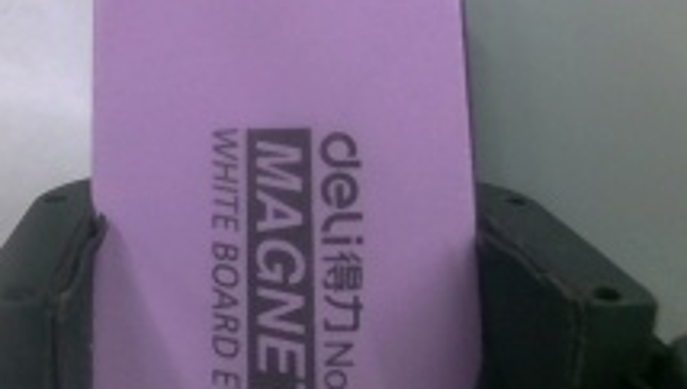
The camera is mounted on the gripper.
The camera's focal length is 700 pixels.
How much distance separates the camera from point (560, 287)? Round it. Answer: 8 centimeters
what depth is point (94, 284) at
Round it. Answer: 9 centimeters
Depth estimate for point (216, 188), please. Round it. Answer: 9 centimeters
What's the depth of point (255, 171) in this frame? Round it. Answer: 9 centimeters
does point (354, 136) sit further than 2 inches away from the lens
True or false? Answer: true
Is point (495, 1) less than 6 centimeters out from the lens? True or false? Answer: false
